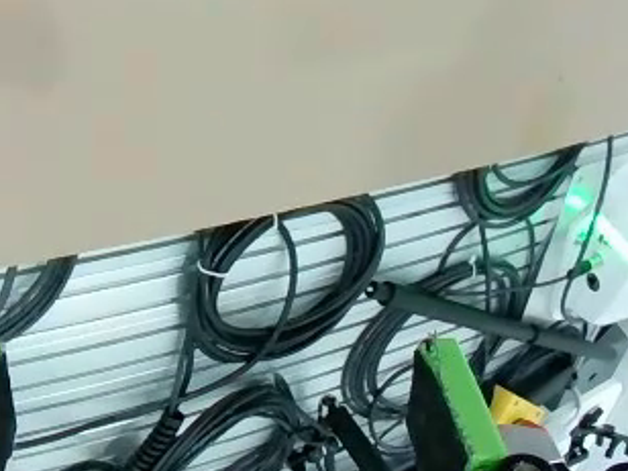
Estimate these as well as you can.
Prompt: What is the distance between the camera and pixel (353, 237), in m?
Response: 0.632 metres.

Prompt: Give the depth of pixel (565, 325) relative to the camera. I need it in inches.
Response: 37.5 inches.

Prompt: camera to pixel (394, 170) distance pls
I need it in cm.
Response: 39.8 centimetres.

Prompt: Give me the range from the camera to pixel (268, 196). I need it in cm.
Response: 36.2 centimetres.

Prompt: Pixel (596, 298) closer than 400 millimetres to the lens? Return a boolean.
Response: False

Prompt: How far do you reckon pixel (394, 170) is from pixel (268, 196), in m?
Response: 0.077 metres.

